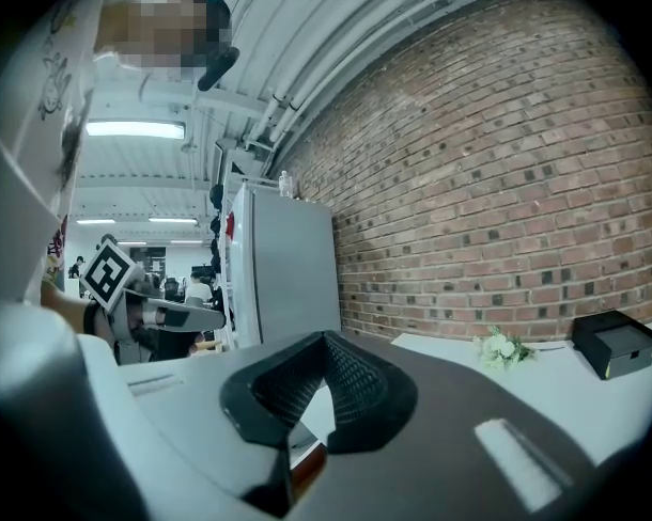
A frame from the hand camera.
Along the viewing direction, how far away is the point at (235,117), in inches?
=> The point at (235,117) lies at roughly 53.2 in from the camera.
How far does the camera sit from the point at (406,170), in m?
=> The point at (406,170) is at a depth of 0.664 m.
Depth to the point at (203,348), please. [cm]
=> From where the picture was taken, the point at (203,348) is about 81.7 cm away.
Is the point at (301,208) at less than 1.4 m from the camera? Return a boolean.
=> true
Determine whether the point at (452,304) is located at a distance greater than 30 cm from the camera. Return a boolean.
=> true
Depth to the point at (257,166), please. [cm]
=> The z-distance from the camera to the point at (257,166) is 188.6 cm.
